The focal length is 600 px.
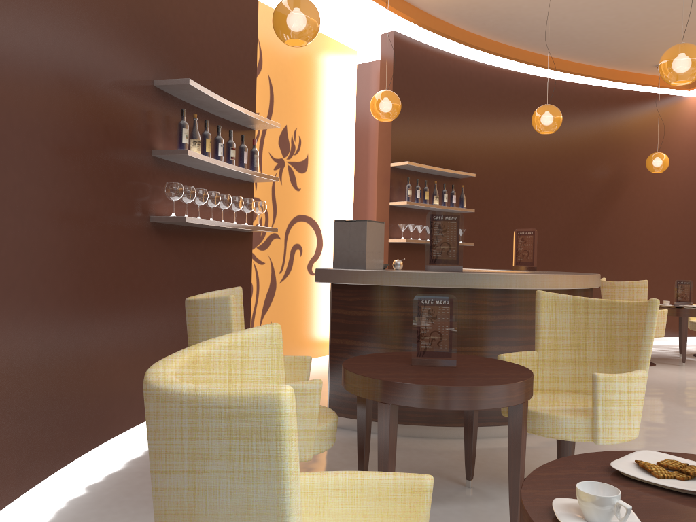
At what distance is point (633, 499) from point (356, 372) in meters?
1.45

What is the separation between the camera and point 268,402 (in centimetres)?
68

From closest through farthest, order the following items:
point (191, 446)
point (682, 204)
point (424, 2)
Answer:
point (191, 446), point (424, 2), point (682, 204)

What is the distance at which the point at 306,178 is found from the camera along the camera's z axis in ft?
22.6

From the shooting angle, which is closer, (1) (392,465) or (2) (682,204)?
(1) (392,465)

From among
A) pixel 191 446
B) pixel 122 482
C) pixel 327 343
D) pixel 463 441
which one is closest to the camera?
pixel 191 446

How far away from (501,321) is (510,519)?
163 cm

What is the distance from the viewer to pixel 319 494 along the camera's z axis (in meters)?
1.36

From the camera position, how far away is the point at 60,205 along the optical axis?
290 centimetres

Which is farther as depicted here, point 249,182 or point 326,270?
point 249,182

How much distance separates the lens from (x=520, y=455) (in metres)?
2.52

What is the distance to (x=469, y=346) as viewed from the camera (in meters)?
3.94

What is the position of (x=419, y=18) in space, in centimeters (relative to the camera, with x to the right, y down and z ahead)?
(80, -273, 677)

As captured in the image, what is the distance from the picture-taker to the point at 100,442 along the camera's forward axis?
3.35 metres

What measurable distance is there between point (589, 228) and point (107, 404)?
7.39m

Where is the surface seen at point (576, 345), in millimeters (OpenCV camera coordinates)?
(1270, 471, 3356)

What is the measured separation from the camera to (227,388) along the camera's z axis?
29.0 inches

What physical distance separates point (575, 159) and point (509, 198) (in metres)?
1.33

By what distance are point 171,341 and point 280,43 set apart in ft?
12.3

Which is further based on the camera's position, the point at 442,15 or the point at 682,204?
the point at 682,204

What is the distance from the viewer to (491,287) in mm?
3911

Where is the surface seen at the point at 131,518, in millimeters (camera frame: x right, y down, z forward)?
(-956, 1136, 2661)

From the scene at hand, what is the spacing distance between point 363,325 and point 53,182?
2.08 m
